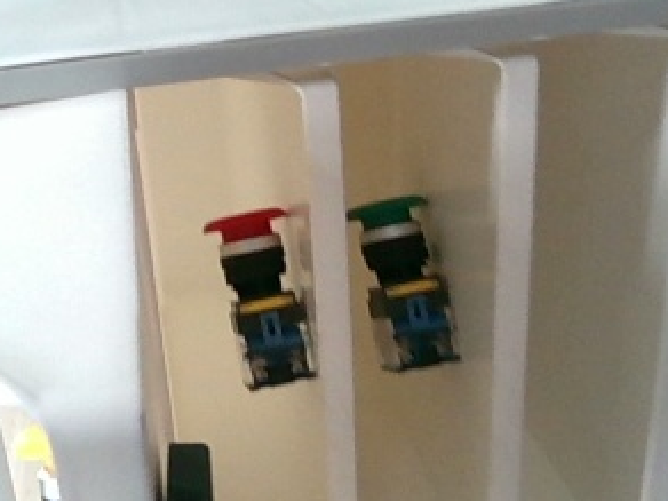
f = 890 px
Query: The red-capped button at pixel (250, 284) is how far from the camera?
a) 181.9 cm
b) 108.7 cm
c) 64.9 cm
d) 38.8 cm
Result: d)
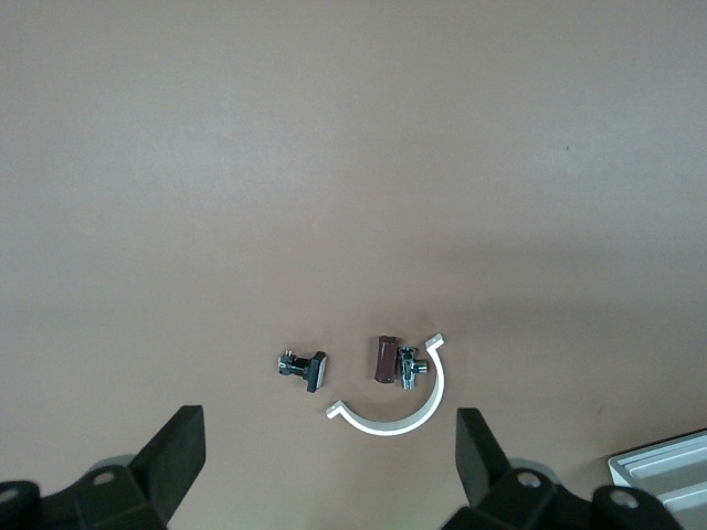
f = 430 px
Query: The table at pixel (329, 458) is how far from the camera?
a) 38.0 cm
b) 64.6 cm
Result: b)
